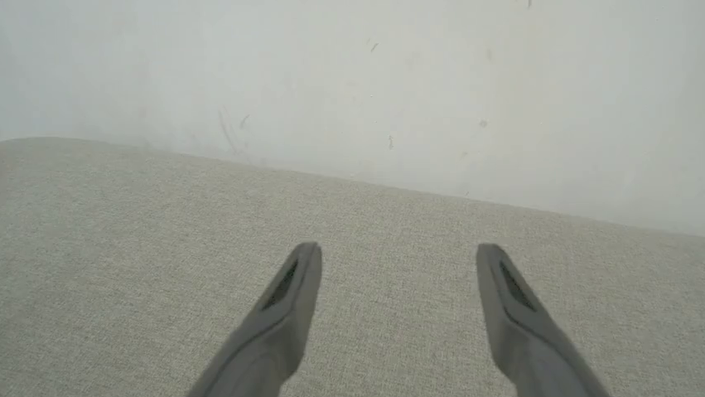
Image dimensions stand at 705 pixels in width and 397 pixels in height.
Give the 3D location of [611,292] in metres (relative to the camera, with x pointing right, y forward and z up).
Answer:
(0.212, 0.305, -0.076)

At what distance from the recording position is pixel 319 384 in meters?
0.23

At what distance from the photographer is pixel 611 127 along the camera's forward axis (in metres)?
0.49

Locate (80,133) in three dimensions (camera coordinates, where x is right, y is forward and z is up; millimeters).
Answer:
(-472, 782, 111)

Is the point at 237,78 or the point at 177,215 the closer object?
the point at 177,215

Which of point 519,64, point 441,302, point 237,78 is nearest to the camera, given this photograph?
point 441,302

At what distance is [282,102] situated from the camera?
0.62m

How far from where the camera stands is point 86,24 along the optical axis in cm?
66.3

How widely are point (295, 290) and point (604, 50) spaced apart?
1.673ft

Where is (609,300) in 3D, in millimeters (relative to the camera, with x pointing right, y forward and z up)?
(205, 298, -81)

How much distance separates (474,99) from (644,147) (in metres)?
0.23

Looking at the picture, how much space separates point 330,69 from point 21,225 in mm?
376

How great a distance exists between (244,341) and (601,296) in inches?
12.51

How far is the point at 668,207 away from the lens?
1.668 feet

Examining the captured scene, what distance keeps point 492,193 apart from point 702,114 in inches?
10.69

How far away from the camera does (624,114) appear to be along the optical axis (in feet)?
1.56

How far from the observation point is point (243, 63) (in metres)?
0.61

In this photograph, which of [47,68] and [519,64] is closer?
[519,64]

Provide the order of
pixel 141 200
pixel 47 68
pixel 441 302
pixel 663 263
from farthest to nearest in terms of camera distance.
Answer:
pixel 47 68 > pixel 141 200 > pixel 663 263 > pixel 441 302

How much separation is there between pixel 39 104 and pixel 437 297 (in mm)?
807

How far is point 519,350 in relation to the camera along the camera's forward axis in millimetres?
80

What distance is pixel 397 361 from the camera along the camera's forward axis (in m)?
0.25

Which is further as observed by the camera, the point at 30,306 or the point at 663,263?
the point at 663,263
